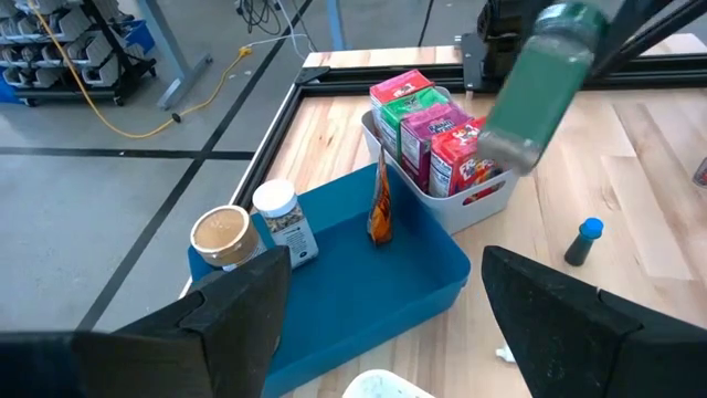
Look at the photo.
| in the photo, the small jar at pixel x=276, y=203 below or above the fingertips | above |
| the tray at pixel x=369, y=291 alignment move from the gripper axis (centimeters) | right: 0.3 / down: 17.7 |
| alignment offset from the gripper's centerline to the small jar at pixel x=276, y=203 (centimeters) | left: 9.2 / down: 7.0 |
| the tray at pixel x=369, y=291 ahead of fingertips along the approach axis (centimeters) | 24.9 |
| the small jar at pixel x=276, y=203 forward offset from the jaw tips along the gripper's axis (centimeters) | 24.4 |
